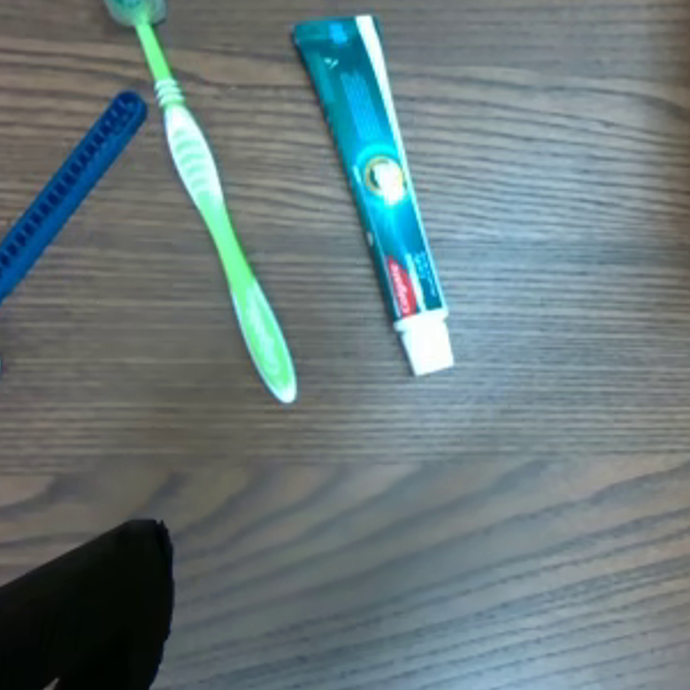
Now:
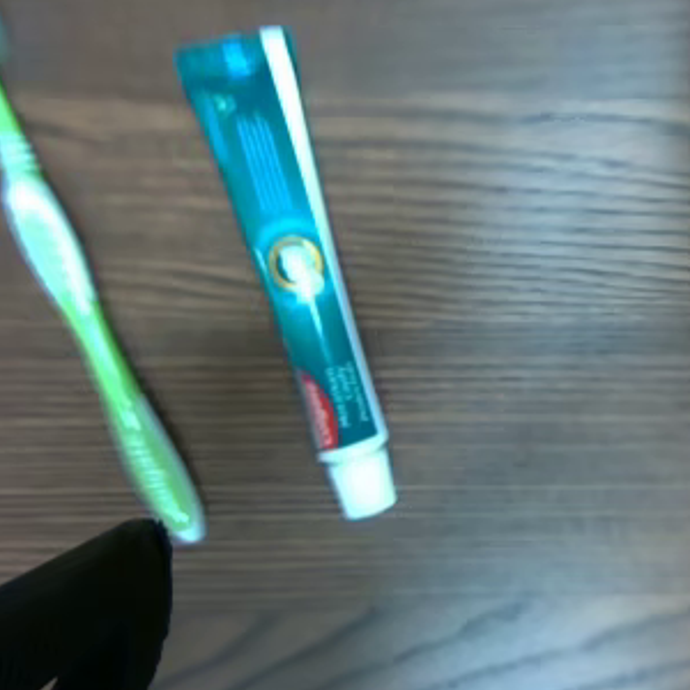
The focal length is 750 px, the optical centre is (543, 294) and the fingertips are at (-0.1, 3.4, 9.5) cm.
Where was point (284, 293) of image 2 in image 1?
[374, 197]
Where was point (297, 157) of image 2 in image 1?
[384, 101]
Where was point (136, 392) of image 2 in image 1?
[251, 276]
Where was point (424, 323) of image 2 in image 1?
[471, 235]
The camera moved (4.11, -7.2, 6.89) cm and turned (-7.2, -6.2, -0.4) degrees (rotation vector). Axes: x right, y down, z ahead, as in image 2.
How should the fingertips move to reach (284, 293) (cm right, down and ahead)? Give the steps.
Same point in image 1: (374, 197)
Lens distortion: small
With the camera's turn undone = (374, 197) rotated by (7.2, 6.2, 0.4) degrees = (456, 101)
Shift in y = 101 − 293 = -192 px
Pixels from centre = 101 − 294 = -193 px
Depth = (focal length × move down − pixels from centre × move ahead) / shift = (750 × (-7.2) − (-193) × 6.89) / (-192) = (-5400 − (-1329.77)) / (-192) = -4070.23 / (-192) = 21.2 cm
Right of the camera = (x − centre x) × depth / focal length = (284 − 543) × 21.2 / 750 = -7.3 cm
Down from the camera = (y − centre y) × depth / focal length = (293 − 294) × 21.2 / 750 = 0.0 cm
From the fingertips = (right, down, depth) − fingertips = (-7.3, 0.0, 21.2) − (-0.1, 3.4, 9.5) = (-7.2, -3.4, 11.7) cm
Would the fingertips close on that exact spot? no
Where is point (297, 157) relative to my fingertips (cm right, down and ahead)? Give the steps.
Same point in image 1: (384, 101)
Lens distortion: small
With the camera's turn undone = (384, 101) rotated by (7.2, 6.2, 0.4) degrees = (464, 0)
Shift in x = 464 − 297 = 167 px
Pixels from centre = 464 − 543 = -79 px
Depth = (focal length × move right − pixels from centre × move ahead) / shift = (750 × 4.11 − (-79) × 6.89) / 167 = (3082.5 − (-544.31)) / 167 = 3626.81 / 167 = 21.7 cm
Right of the camera = (x − centre x) × depth / focal length = (297 − 543) × 21.7 / 750 = -7.1 cm
Down from the camera = (y − centre y) × depth / focal length = (157 − 294) × 21.7 / 750 = -4.0 cm
From the fingertips = (right, down, depth) − fingertips = (-7.1, -4.0, 21.7) − (-0.1, 3.4, 9.5) = (-7.0, -7.4, 12.2) cm
Would the fingertips close on that exact spot? no
